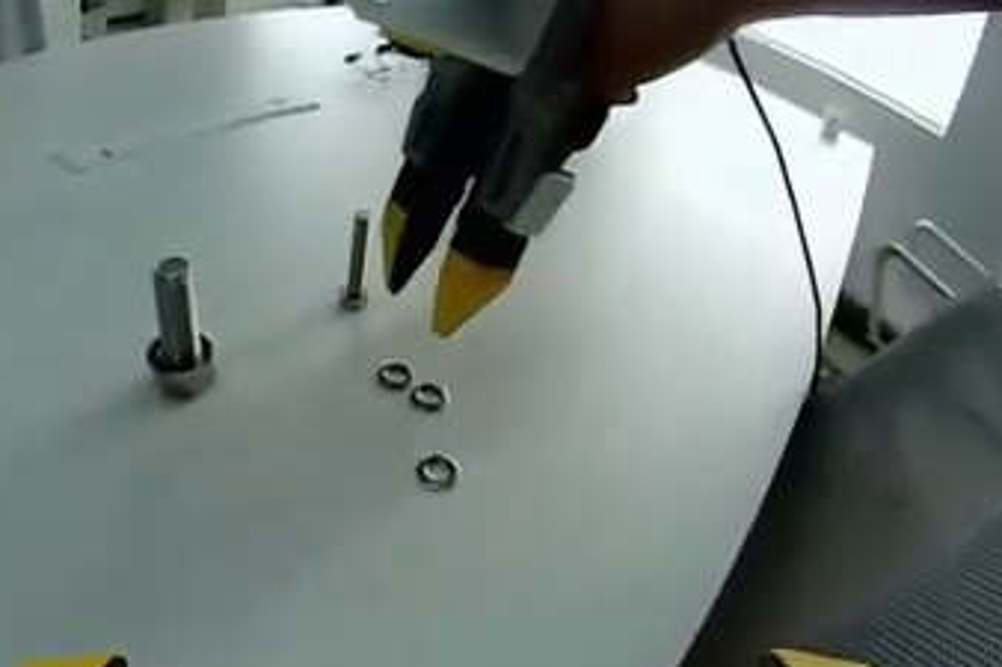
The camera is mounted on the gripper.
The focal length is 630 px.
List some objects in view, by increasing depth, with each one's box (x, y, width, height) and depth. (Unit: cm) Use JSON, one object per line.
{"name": "large metal bolt", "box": [154, 255, 45, 116], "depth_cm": 25.8}
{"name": "metal ring", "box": [415, 454, 44, 38], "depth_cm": 28.3}

